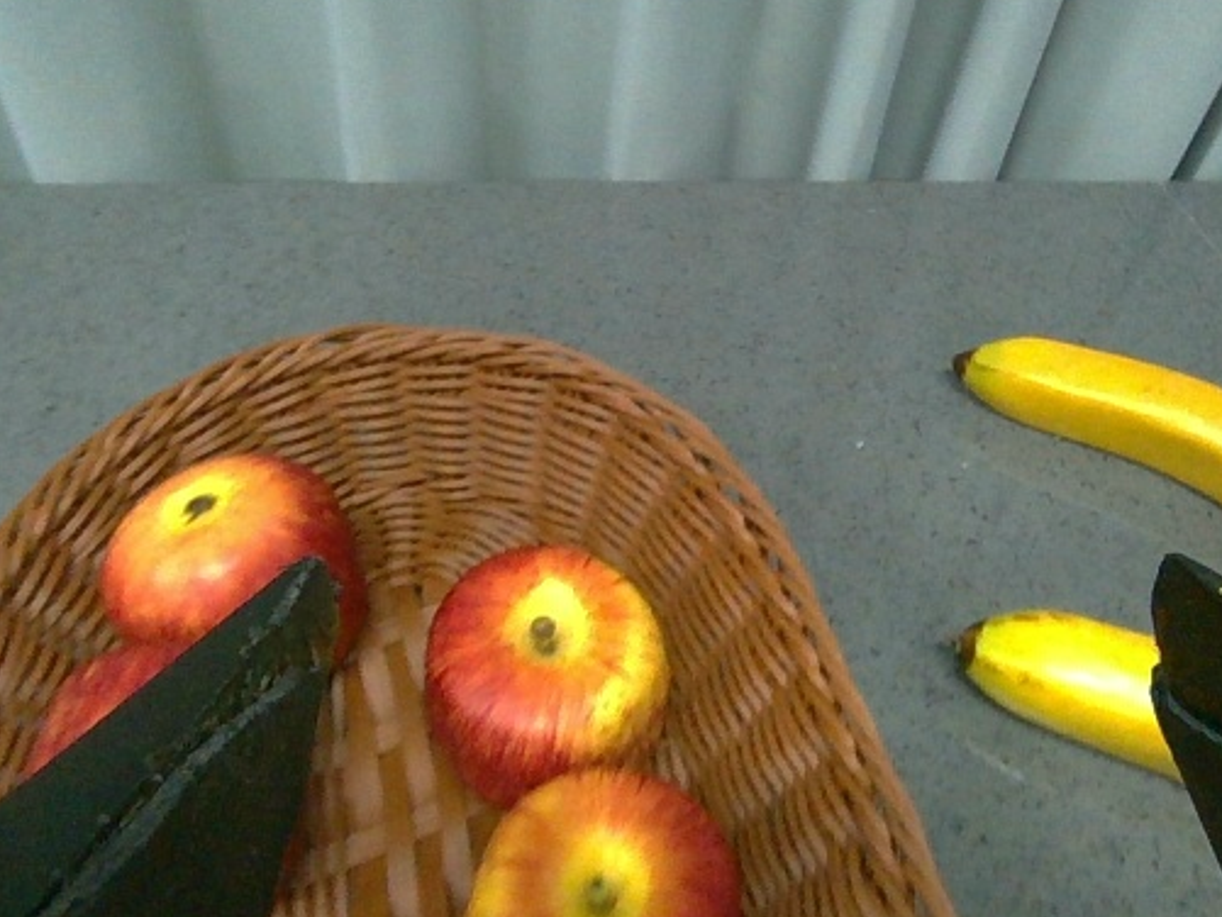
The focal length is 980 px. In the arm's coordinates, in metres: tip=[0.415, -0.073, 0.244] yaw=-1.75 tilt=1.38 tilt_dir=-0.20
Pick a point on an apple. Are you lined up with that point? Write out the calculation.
Apple: at (547, 659)
Spot straight below the gripper: below the image
Gap right in the image ≈ -0.019 m
Gap up in the image ≈ 0.079 m
Image right, in the arm's axes = (cos(yaw), sin(yaw)) = (cos(-1.75), sin(-1.75)) = (-0.178, -0.984)
Image up, in the arm's axes = (-sin(yaw), cos(yaw)) = (0.984, -0.178)
Move = gap right · image right + gap up · image up = -0.019 · (-0.178, -0.984) + 0.079 · (0.984, -0.178) = (0.081, 0.005) m
New position = tip + move = (0.415, -0.073) + (0.081, 0.005) = (0.496, -0.068) m
Distance to move = √(0.081² + 0.005²) = 0.081 m
Lined up (within 0.02 m)? 0.081 ≥ 0.02, so no
